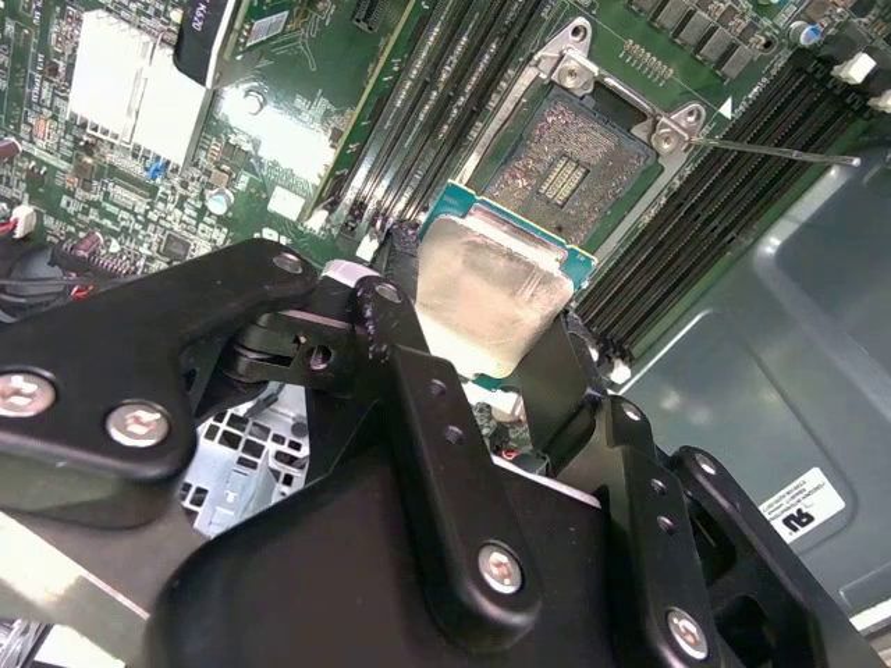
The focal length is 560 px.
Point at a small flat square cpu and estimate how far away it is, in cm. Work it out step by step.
Position in the image: (487, 285)
Endpoints: (418, 255), (548, 326)
Apparent size = √((548 − 418)² + (326 − 255)²) = 148 px
Real size ≈ 4.0 cm
Depth = focal length × real size / apparent size = 560 × 4.0 / 148 = 15.1 cm
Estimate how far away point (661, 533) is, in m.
0.08
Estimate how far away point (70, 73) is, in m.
0.21
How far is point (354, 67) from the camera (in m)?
0.20
